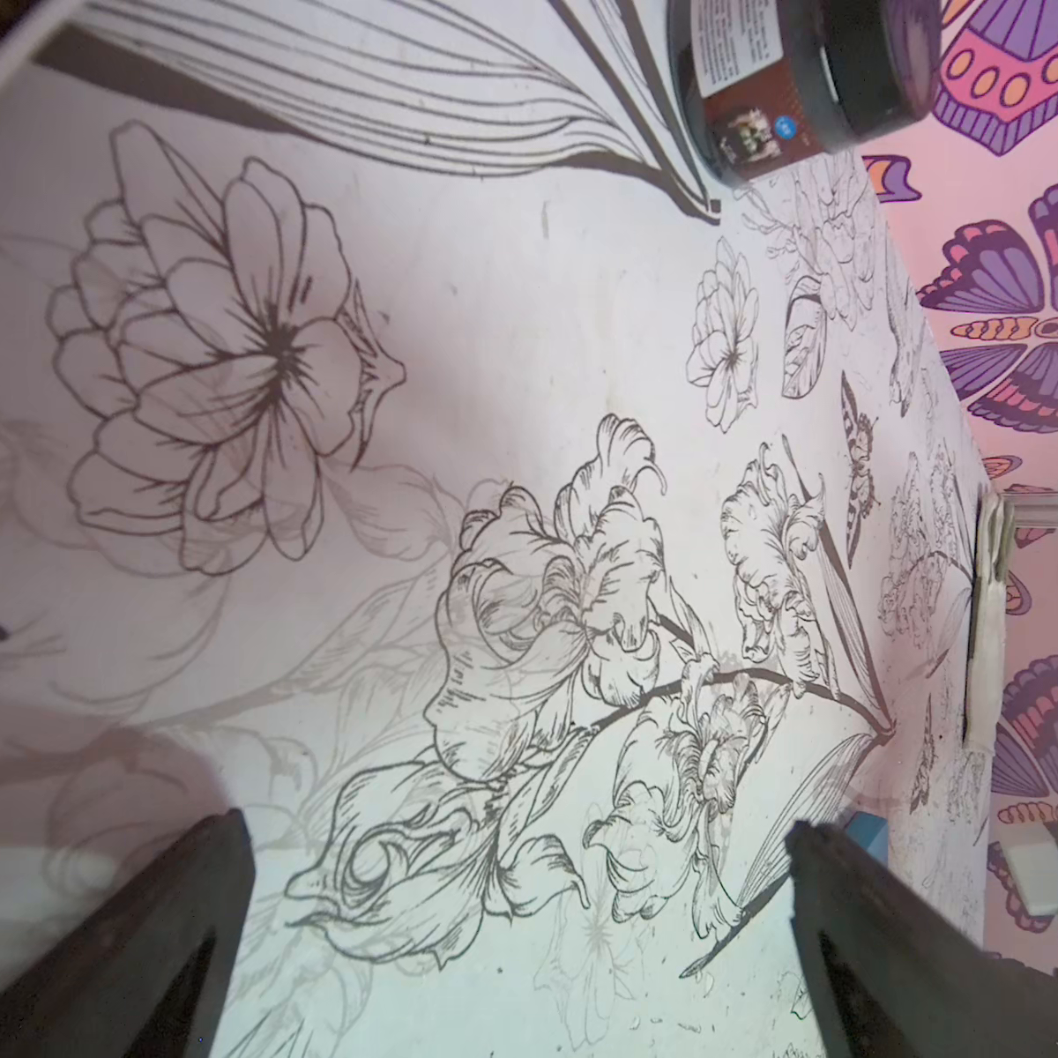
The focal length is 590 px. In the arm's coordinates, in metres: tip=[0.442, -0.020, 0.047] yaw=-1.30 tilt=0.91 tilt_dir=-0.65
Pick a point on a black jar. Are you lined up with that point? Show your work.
Black jar: at (805, 78)
Going straight down, the gripper lands at: (409, 790)
Gap right in the image ≈ 0.103 m
Gap up in the image ≈ 0.169 m
Image right, in the arm's axes = (cos(yaw), sin(yaw)) = (cos(-1.30), sin(-1.30)) = (0.267, -0.964)
Image up, in the arm's axes = (-sin(yaw), cos(yaw)) = (0.964, 0.267)
Move = gap right * image right + gap up * image up = 0.103 * (0.267, -0.964) + 0.169 * (0.964, 0.267) = (0.190, -0.054) m
Goal = tip + move = (0.442, -0.020) + (0.190, -0.054) = (0.632, -0.074) m
Distance to move = sqrt(0.190^2 + (-0.054)^2) = 0.198 m
Lined up (within 0.02 m)? 0.198 >= 0.02, so no
